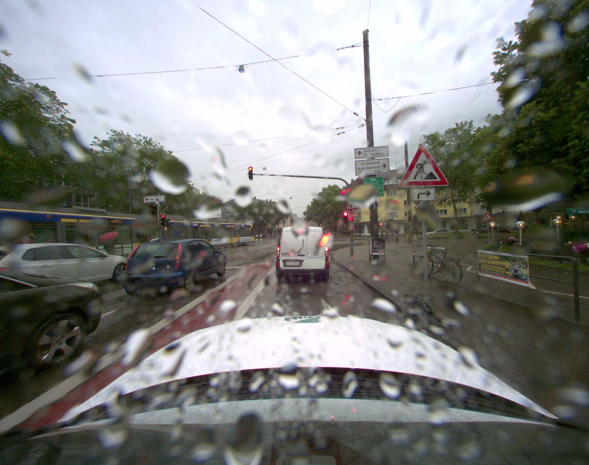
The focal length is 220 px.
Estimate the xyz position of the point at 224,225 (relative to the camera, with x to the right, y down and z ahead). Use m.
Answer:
(-8.23, -0.75, 26.48)

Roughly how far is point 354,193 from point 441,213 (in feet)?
167

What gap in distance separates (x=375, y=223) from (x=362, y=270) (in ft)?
12.9

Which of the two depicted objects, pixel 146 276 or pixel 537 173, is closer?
pixel 146 276

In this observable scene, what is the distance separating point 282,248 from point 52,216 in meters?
12.2

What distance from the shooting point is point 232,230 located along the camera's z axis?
27.8 m

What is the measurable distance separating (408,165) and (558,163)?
51.6ft

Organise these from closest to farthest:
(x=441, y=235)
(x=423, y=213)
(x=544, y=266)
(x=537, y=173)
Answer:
(x=544, y=266) → (x=537, y=173) → (x=441, y=235) → (x=423, y=213)

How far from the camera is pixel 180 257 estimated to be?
581 cm

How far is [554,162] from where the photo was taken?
12.6m

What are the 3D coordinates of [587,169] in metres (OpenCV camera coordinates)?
(14.85, -3.14, 10.91)

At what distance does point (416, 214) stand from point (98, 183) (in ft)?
216

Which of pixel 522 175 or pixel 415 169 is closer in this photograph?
pixel 415 169

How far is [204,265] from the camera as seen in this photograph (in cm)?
676

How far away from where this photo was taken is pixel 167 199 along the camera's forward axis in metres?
15.3

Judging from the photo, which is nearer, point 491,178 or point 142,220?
point 142,220

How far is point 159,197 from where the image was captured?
49.5 ft

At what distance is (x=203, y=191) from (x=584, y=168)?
82.2m

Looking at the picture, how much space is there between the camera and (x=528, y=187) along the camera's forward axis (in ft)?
47.9

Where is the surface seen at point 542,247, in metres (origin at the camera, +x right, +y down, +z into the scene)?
(12.38, 0.72, 10.80)

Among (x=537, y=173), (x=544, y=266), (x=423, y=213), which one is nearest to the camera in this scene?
(x=544, y=266)

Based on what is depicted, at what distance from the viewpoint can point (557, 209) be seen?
18.6 m

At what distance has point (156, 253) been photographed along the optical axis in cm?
569
